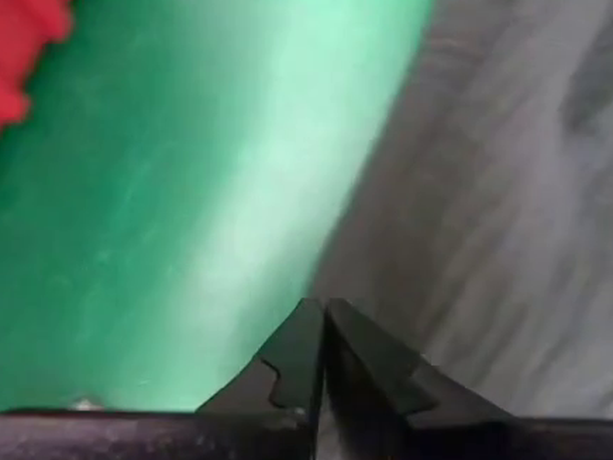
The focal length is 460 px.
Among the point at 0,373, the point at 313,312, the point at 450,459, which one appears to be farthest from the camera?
the point at 0,373

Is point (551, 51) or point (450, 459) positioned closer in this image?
point (450, 459)

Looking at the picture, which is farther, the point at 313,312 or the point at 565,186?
the point at 565,186

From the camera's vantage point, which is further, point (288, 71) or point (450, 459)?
point (288, 71)

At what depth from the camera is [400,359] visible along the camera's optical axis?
7.3 centimetres

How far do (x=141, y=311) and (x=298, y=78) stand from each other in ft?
0.30

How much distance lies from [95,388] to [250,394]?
0.338 ft

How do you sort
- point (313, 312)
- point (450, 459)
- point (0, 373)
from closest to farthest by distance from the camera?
point (450, 459) → point (313, 312) → point (0, 373)

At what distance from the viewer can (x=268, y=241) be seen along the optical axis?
0.15m

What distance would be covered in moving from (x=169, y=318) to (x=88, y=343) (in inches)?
1.10

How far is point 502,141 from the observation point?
15.5 centimetres

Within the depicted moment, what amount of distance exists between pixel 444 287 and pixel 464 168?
3.9 centimetres

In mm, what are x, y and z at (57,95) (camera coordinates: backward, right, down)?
(-149, -85, -46)

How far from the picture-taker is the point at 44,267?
142 mm

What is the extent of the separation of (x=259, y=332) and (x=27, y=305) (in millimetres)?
77

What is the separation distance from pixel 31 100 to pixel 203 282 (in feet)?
0.28

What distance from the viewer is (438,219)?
0.15 meters

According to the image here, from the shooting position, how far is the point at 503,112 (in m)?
0.16

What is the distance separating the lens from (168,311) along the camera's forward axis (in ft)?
0.47

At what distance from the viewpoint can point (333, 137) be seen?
15.3cm

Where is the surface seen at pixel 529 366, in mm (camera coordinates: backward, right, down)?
(-148, 69, 43)

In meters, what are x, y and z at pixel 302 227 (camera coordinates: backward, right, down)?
(-0.149, -0.002, -0.001)

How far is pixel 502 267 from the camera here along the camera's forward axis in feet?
0.49
